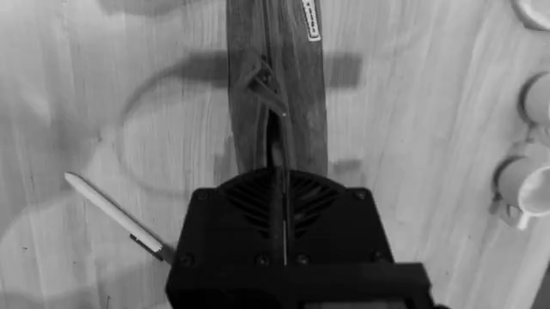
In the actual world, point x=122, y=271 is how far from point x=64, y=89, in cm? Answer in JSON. {"estimate_cm": 19}
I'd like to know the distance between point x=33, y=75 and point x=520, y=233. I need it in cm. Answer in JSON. {"estimate_cm": 54}
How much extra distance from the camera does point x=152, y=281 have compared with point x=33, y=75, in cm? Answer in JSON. {"estimate_cm": 8}
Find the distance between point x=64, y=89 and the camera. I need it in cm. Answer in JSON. {"estimate_cm": 27}
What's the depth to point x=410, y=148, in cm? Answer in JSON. {"estimate_cm": 33}
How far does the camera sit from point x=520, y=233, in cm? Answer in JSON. {"estimate_cm": 38}
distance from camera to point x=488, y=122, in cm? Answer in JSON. {"estimate_cm": 33}
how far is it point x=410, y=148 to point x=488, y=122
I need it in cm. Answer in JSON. {"estimate_cm": 9}
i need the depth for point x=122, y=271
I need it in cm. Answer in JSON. {"estimate_cm": 34}
